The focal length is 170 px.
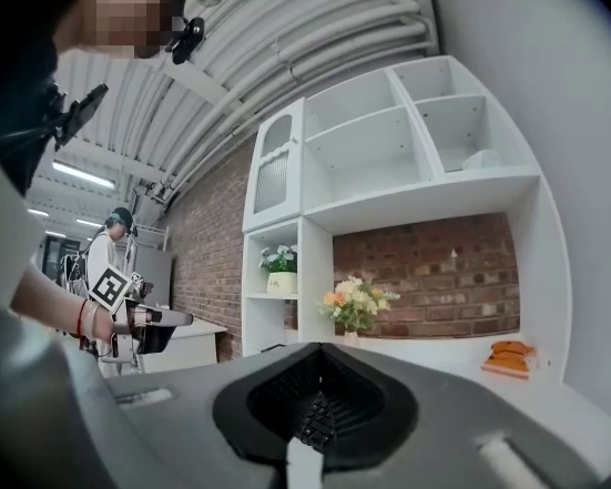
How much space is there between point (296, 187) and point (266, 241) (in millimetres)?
288

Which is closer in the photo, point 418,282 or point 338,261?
point 418,282

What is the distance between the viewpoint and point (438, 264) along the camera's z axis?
532 millimetres

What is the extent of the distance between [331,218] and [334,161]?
33.1 cm

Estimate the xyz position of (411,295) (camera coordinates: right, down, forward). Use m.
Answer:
(0.415, 0.196, 0.562)

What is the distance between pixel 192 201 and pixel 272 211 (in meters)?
2.109

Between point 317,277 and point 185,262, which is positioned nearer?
point 317,277

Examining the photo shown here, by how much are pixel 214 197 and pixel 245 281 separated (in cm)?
141.8

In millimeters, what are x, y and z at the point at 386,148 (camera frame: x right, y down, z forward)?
(324, -407, 605)

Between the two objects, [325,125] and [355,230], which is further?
[325,125]

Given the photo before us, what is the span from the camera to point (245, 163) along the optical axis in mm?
1469

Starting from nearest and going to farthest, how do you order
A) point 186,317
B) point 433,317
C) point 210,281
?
point 186,317, point 433,317, point 210,281

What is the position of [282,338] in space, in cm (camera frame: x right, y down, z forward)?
(-11.7, 44.2, 72.4)

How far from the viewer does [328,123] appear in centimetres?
77.5

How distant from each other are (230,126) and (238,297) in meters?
1.576

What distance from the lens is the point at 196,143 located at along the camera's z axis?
6.129 ft

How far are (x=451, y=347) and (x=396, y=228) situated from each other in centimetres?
50.1

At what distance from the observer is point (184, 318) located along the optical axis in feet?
0.892

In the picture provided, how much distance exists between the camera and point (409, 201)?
41.6 centimetres

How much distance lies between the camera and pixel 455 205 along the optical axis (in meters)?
0.402

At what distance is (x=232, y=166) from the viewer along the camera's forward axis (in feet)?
5.294

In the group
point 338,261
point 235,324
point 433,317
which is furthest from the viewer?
point 235,324

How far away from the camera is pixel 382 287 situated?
0.636 meters
